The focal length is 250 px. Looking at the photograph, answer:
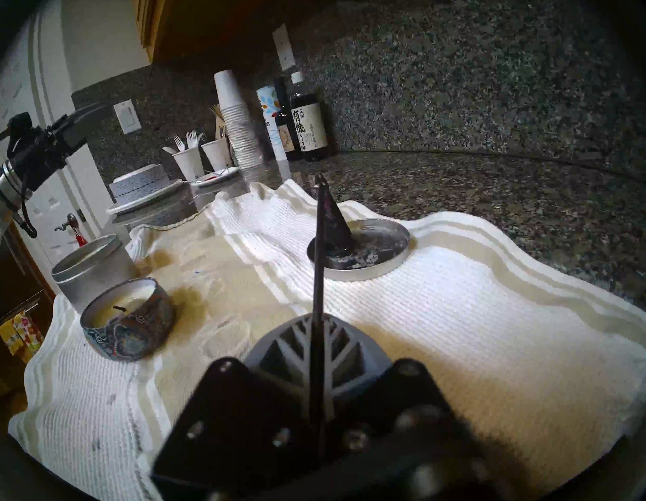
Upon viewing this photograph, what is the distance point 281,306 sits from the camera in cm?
16.6

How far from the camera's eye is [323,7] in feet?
1.468

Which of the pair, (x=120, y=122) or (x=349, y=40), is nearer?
(x=349, y=40)

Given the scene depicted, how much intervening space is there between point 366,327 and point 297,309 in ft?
0.151

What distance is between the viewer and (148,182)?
68.9 cm

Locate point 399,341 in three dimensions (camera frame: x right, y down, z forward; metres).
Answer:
(0.038, 0.046, 0.123)

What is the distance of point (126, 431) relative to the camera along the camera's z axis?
0.101 meters

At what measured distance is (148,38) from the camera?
0.642m

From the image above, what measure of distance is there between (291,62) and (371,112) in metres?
0.298

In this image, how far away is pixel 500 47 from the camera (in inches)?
10.73

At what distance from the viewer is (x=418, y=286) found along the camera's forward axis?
152mm

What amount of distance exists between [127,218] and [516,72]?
34.42 inches

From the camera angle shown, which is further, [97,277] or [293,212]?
[293,212]

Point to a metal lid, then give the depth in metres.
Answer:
(379,252), 0.193 metres

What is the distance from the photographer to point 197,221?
39.4 cm

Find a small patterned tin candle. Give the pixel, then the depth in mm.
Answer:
[128, 329], 135 mm

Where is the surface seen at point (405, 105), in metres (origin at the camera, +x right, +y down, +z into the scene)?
(0.154, -0.269, 0.442)

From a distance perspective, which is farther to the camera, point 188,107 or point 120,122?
point 188,107

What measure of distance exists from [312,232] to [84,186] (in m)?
1.091

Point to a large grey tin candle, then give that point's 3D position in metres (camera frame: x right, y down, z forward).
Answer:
[92, 269], at (-0.215, 0.019, 0.201)
